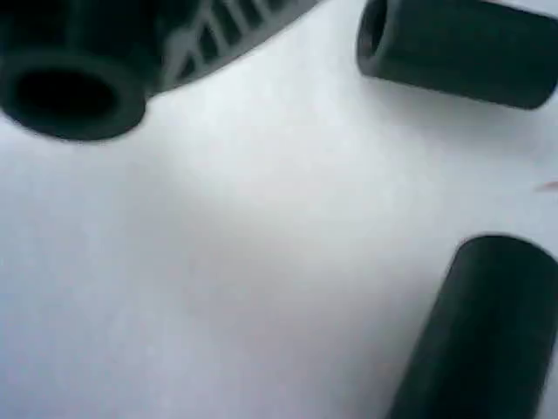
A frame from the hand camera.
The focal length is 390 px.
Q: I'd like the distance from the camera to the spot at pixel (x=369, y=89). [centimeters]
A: Approx. 13.8 cm
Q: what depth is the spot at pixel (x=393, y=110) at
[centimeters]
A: Approx. 14.1 cm
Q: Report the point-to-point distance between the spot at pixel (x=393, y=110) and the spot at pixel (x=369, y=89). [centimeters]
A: Approx. 1.2 cm
